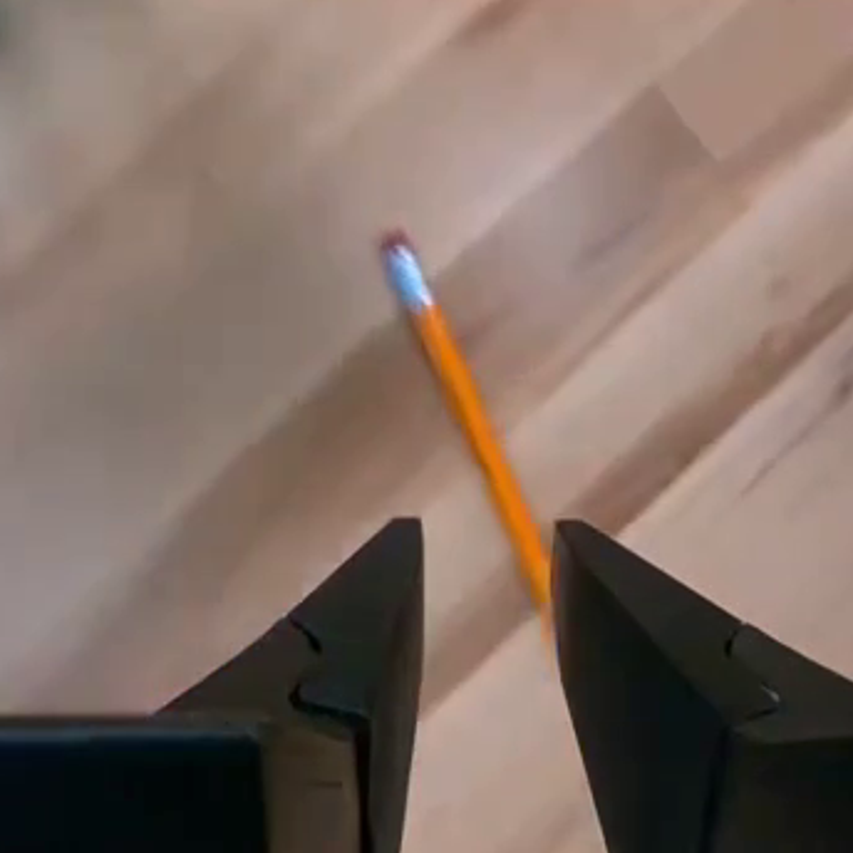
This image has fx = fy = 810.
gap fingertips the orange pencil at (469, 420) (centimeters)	10.9
